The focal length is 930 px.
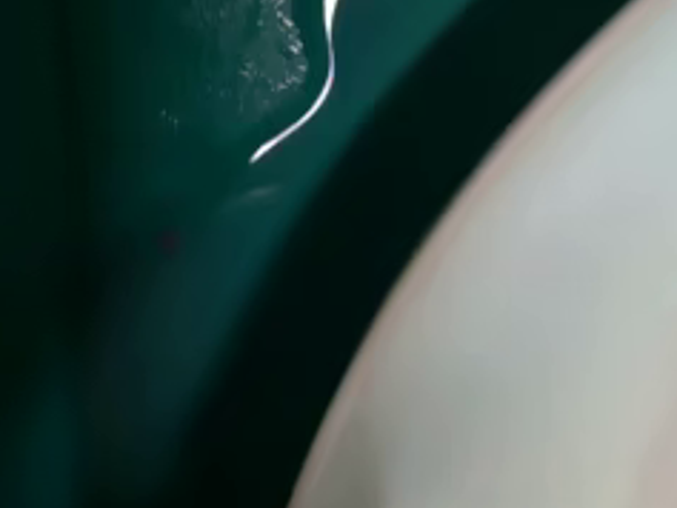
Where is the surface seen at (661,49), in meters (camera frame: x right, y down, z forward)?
(0.031, -0.019, 0.093)

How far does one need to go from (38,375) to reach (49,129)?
24 mm

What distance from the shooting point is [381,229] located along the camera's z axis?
0.092 m

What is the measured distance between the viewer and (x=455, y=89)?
3.54 inches

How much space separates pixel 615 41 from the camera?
92 mm

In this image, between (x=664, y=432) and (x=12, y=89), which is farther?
(x=664, y=432)

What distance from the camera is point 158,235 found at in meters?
0.087

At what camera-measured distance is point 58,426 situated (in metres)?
0.090

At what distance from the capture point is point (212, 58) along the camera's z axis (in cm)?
8.5

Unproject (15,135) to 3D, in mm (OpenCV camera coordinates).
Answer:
(-29, -11, 83)

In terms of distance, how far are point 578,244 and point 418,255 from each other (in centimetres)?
1.7

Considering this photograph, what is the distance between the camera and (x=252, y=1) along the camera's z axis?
0.084 meters

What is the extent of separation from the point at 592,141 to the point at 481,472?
3.6cm

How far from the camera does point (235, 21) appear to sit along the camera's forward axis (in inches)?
3.31

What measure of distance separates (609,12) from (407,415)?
44 mm

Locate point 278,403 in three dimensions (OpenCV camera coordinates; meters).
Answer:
(-0.006, 0.015, 0.094)

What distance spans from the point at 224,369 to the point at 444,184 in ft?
0.093

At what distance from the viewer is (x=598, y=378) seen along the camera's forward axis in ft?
0.328

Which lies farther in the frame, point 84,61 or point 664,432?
point 664,432

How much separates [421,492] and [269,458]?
0.056ft
